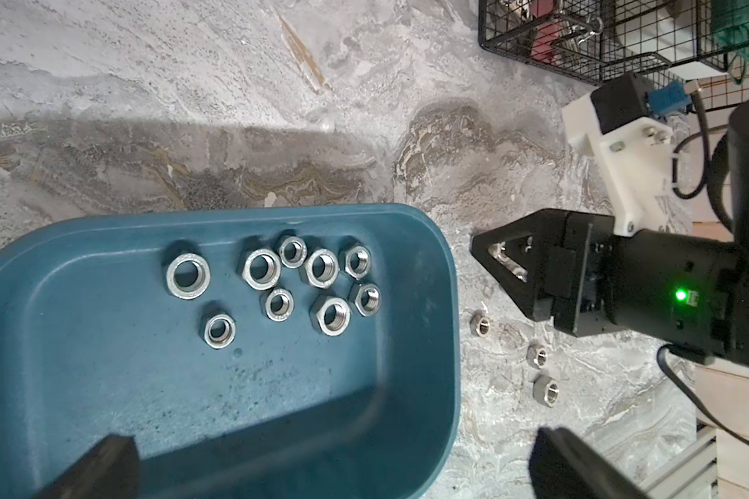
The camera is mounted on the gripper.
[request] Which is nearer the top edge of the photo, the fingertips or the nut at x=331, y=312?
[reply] the nut at x=331, y=312
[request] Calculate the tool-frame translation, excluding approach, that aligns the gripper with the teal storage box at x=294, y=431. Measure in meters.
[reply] left: 0.026, then down: 0.154
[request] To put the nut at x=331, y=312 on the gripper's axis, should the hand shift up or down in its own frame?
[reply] down
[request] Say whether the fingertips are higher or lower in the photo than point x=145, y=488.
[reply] higher
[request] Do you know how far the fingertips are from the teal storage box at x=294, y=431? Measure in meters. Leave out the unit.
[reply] 0.196
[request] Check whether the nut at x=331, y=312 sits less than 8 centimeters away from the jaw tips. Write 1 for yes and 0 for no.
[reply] 0
